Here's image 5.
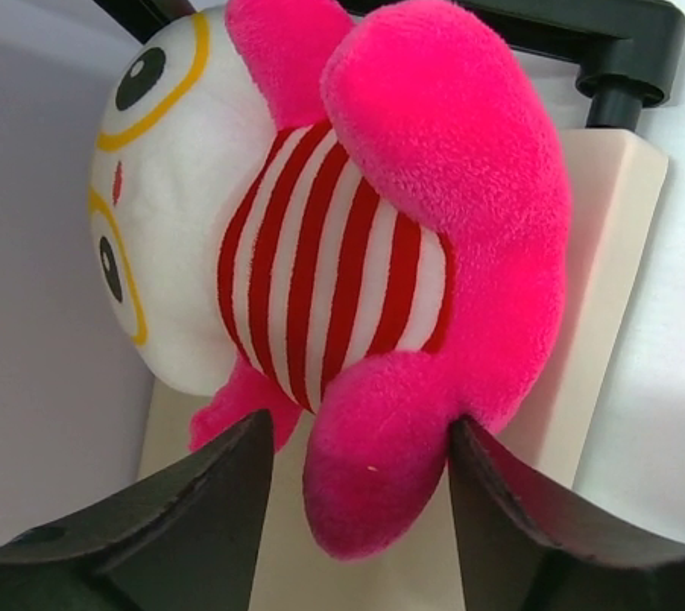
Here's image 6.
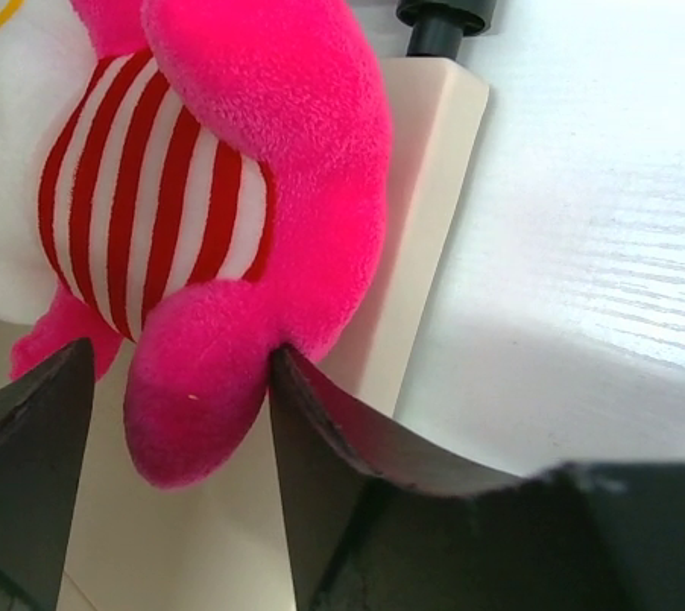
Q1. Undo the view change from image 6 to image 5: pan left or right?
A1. right

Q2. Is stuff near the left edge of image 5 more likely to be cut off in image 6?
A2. yes

